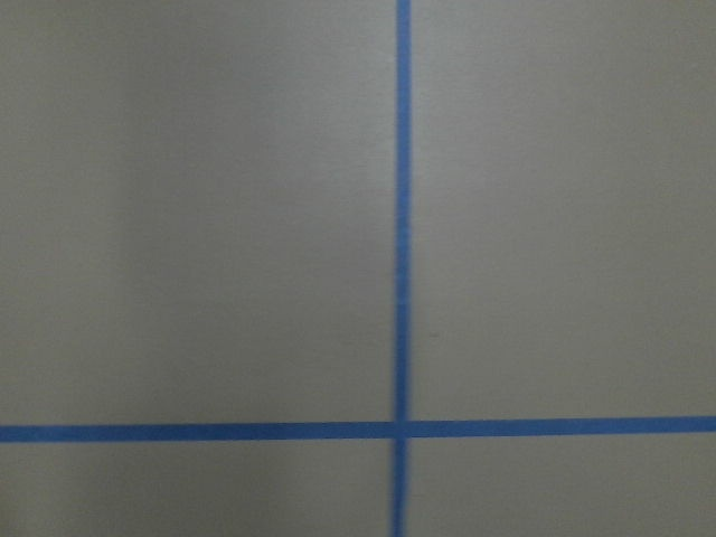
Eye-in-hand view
In terms of depth, which comes first from the camera: point 606,43 or point 243,451? Answer in a sentence.
Point 243,451 is nearer the lens.

Let me know the depth of point 20,393. Answer in a sentence.
I'd say 12.0 inches.

Quick one: depth of point 674,204? Tell me briefly.
Looks like 13.9 inches.

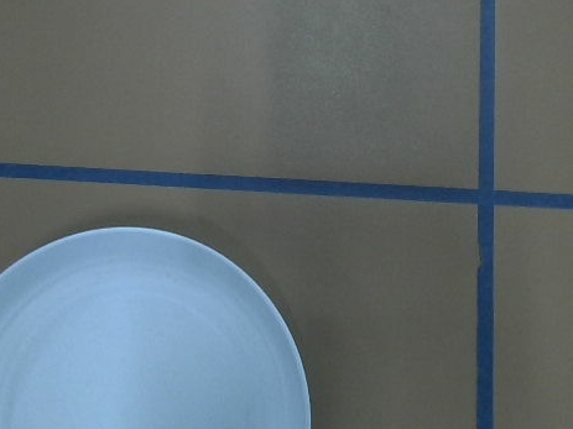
Let me know the depth of point 227,350. Answer in a sentence.
I'd say 14.3 inches.

Quick one: depth of point 104,292? Tell me briefly.
Looks like 14.6 inches.

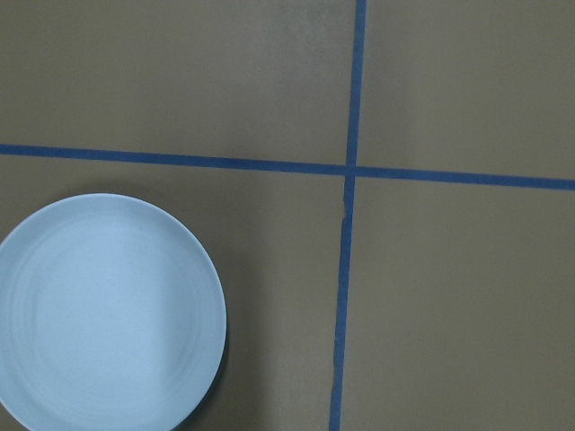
Let me know the depth of point 325,207. Answer in a sentence.
I'd say 15.8 inches.

Quick one: depth of point 492,154? Tell me briefly.
Looks like 15.8 inches.

